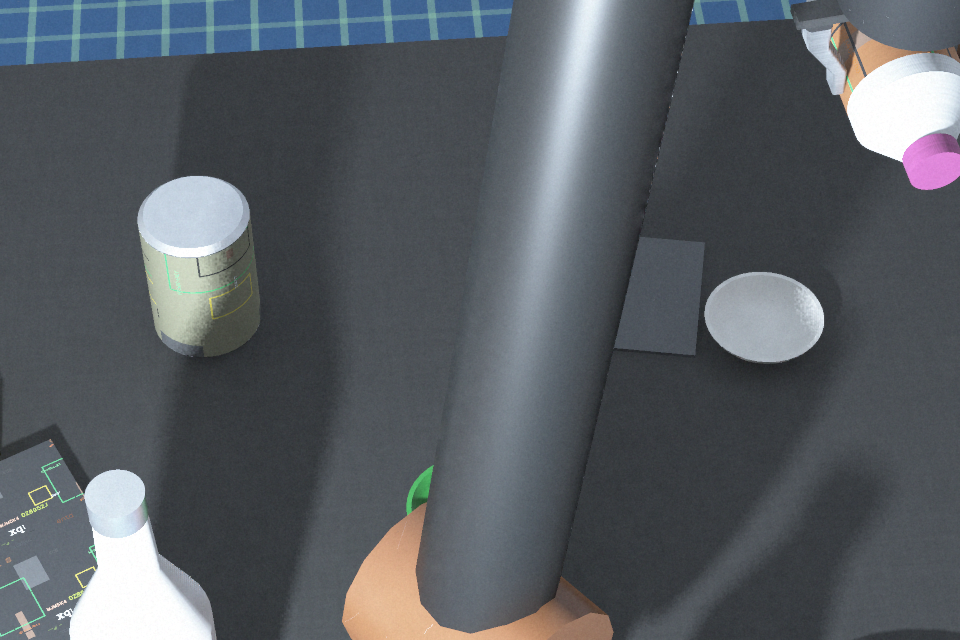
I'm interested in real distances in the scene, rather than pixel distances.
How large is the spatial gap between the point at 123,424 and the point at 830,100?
590mm

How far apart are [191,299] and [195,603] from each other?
366 mm

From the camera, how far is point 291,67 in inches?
71.52

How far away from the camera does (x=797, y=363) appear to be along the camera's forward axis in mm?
1622

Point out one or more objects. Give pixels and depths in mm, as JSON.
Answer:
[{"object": "bowl", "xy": [764, 317], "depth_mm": 1644}]

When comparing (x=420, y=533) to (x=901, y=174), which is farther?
(x=901, y=174)

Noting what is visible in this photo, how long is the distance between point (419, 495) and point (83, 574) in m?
0.22

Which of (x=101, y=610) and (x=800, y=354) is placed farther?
(x=800, y=354)

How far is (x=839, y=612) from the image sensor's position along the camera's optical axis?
4.886 ft

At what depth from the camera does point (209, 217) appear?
156.3cm

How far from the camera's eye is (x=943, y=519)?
5.038ft

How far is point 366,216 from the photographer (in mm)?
1714

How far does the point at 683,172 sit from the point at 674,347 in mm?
171

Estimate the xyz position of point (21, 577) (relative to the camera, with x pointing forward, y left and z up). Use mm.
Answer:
(1491, 288, -162)

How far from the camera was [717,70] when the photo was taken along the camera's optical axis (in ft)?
5.95

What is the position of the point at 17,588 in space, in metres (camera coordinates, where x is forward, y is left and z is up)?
(1.486, 0.289, -0.168)

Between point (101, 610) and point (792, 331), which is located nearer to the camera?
point (101, 610)

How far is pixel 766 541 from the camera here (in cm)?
152.5
